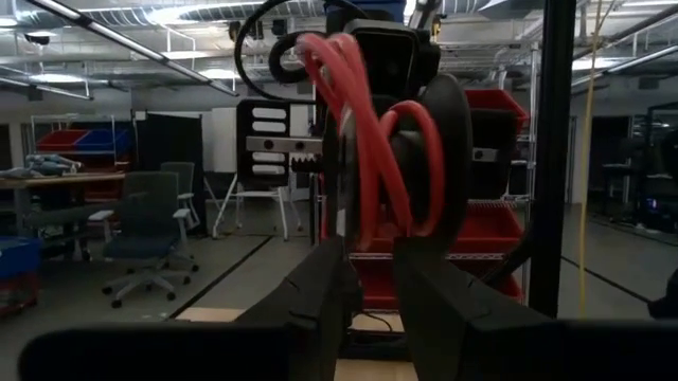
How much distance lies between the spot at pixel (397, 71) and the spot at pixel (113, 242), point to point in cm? 320 cm
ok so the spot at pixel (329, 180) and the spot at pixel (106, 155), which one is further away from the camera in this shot the spot at pixel (106, 155)
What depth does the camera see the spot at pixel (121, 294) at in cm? 268 cm
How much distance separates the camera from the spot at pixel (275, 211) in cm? 528 cm
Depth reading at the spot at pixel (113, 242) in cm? 277 cm
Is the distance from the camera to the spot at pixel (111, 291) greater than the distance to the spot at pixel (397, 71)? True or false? true
